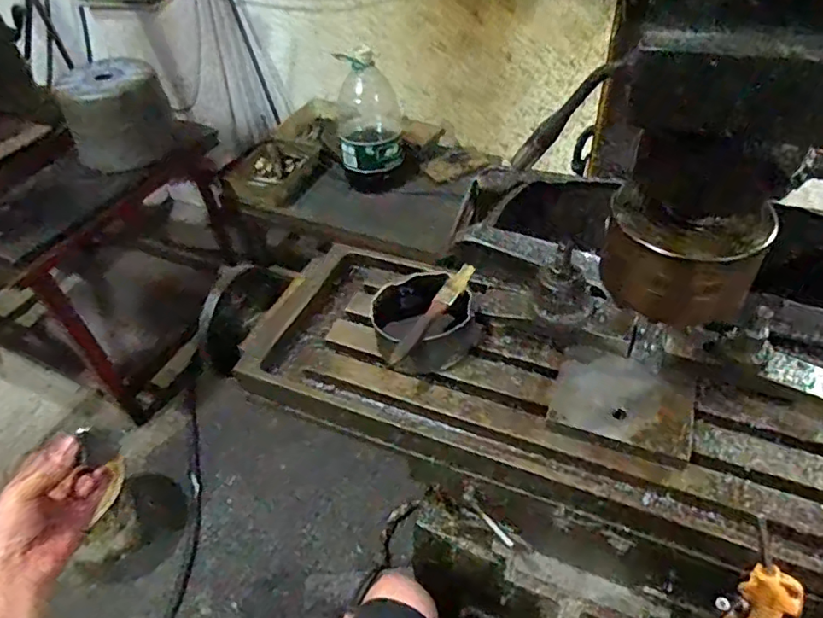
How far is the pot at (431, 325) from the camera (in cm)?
61.2
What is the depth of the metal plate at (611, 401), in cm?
54.6
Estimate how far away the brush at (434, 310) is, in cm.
59.1
